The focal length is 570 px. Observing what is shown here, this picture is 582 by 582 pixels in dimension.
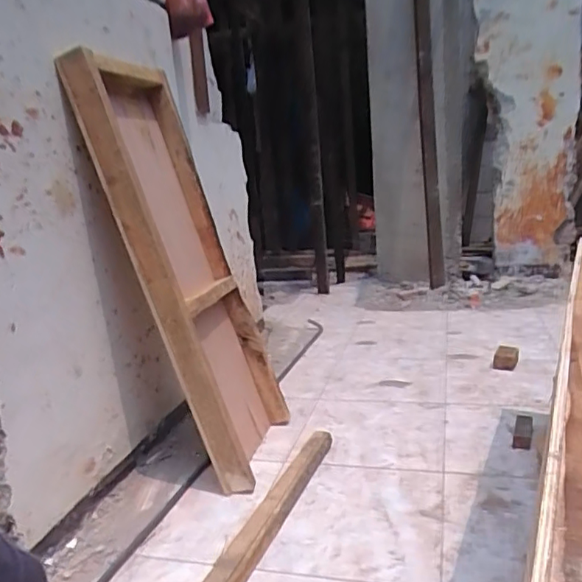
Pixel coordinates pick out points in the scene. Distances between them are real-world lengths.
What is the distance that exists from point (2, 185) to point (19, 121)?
0.141 metres

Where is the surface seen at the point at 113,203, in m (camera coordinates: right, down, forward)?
(-0.397, -0.196, 1.284)

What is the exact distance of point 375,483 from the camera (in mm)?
1382

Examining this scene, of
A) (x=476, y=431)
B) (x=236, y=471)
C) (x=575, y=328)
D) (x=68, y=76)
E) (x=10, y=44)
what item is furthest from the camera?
(x=476, y=431)

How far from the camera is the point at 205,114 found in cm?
227.0

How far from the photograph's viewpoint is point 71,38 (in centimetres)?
124.9

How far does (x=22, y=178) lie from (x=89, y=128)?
21.7 cm

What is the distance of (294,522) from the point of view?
125.8 centimetres

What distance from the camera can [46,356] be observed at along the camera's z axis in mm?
1188

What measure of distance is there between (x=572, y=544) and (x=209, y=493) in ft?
3.527

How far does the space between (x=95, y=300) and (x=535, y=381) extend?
1444 mm

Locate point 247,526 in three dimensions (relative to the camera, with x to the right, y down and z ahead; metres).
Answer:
(-0.094, 0.503, 1.225)

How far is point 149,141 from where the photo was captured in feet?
5.187

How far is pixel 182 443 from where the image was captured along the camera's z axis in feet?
5.476

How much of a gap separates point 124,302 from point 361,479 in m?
0.734

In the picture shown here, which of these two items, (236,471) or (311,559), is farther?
(236,471)

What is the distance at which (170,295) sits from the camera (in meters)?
1.333

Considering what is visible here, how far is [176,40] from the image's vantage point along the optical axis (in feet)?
6.664

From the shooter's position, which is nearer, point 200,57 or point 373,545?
point 373,545

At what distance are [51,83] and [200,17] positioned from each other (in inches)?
35.61

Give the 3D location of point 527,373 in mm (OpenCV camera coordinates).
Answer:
(833, 289, 2015)

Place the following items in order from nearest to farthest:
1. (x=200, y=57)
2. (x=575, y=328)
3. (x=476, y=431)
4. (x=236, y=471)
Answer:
1. (x=575, y=328)
2. (x=236, y=471)
3. (x=476, y=431)
4. (x=200, y=57)
